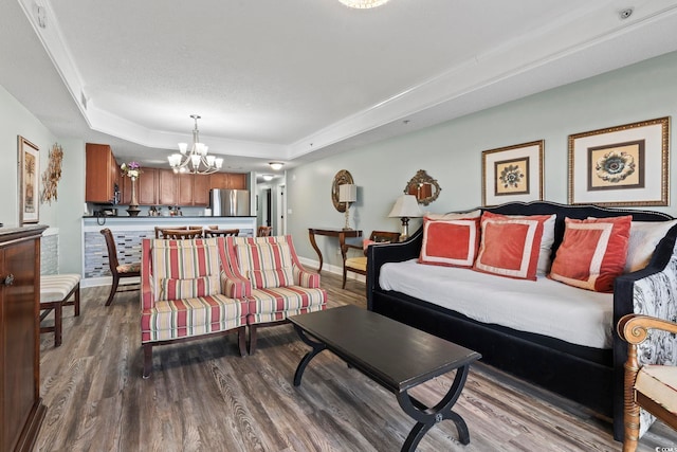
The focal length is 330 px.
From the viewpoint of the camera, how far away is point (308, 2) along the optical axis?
83.0 inches

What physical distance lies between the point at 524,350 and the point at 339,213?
4144mm

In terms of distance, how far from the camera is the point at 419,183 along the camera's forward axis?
4211mm

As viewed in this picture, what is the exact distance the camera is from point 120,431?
163cm

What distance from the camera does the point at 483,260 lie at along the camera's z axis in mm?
2814

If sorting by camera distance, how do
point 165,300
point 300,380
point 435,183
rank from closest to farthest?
point 300,380 → point 165,300 → point 435,183

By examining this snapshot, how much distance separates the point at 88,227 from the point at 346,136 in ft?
12.8

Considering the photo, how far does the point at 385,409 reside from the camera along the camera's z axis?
6.00 feet

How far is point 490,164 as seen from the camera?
3414 mm

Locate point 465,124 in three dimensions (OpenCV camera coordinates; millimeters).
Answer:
(1415, -1127, 3652)

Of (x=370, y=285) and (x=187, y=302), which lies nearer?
(x=187, y=302)

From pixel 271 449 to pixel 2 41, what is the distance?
2870 millimetres

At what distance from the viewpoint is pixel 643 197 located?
2408 millimetres

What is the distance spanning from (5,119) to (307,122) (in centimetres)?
315

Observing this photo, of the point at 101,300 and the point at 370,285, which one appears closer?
the point at 370,285

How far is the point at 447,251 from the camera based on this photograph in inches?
124

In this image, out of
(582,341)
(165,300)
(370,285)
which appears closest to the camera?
(582,341)

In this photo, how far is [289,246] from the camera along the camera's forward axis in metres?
3.23

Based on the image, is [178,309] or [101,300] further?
[101,300]

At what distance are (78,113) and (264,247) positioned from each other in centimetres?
250

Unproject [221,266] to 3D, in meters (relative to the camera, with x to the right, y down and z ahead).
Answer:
(-1.04, 0.36, 2.93)

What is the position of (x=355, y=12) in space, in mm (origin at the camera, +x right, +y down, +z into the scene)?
(117, -1431, 2203)

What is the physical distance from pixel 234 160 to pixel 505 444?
6.10 meters
